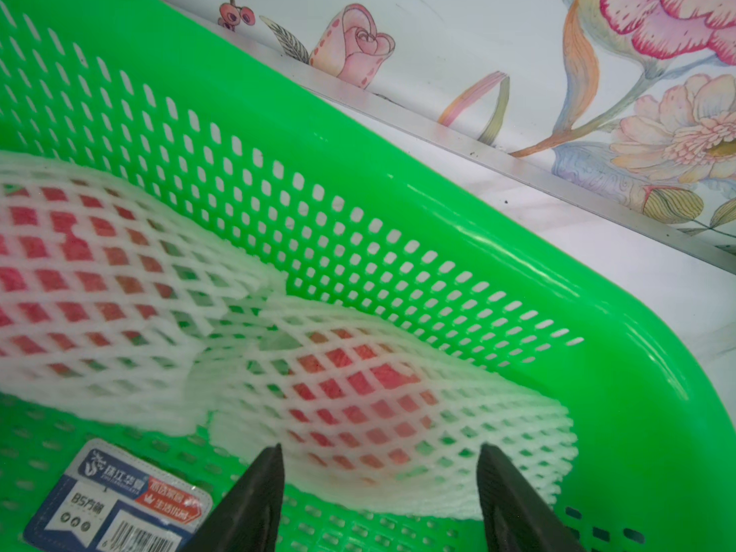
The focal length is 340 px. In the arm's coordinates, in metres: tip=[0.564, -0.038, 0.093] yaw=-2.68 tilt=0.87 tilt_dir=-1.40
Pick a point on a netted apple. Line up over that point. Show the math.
Netted apple: pixel (353, 389)
Where the gripper would land: (365, 458)
Offset right in the picture ≈ -0.006 m
Offset up in the picture ≈ 0.020 m
Picture right, in the arm's axes = (cos(yaw), sin(yaw)) = (cos(-2.68), sin(-2.68)) = (-0.895, -0.445)
Picture up, in the arm's axes = (-sin(yaw), cos(yaw)) = (0.445, -0.895)
Move = offset right · picture right + offset up · picture up = -0.006 · (-0.895, -0.445) + 0.020 · (0.445, -0.895) = (0.014, -0.015) m
Target = tip + move = (0.564, -0.038) + (0.014, -0.015) = (0.578, -0.053) m
Distance to move = √(0.014² + (-0.015)²) = 0.021 m
Already lined up (within 0.02 m)? 0.021 ≥ 0.02, so no
